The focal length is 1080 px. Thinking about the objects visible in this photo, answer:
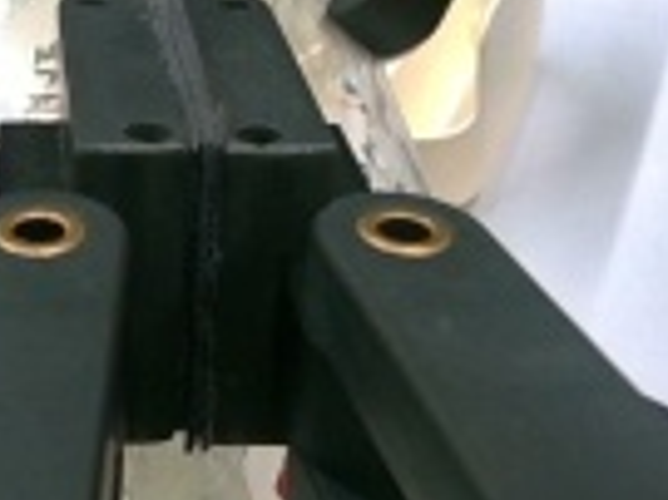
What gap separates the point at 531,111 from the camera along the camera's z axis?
0.520 m

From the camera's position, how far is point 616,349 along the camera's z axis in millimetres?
422

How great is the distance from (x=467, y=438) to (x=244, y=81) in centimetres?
4.5

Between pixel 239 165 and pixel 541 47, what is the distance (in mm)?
487

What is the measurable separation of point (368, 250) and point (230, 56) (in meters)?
0.031

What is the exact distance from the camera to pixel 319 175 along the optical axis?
90 mm

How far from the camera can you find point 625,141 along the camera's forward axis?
19.65 inches

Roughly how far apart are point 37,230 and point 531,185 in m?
0.421

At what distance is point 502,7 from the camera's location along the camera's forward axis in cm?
43.5

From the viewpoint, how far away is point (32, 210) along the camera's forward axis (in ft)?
0.256

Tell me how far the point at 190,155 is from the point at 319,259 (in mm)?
15

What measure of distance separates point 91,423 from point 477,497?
0.068 ft

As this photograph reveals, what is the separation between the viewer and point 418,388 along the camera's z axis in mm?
67

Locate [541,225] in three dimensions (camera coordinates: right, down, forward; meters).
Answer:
(0.081, -0.012, 0.468)

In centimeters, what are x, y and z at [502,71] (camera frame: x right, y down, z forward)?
(6.6, -7.4, 46.1)

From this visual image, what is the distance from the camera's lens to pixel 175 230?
0.088 metres

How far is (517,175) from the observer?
49.0cm

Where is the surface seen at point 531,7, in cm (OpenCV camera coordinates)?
(8.3, -10.6, 48.7)
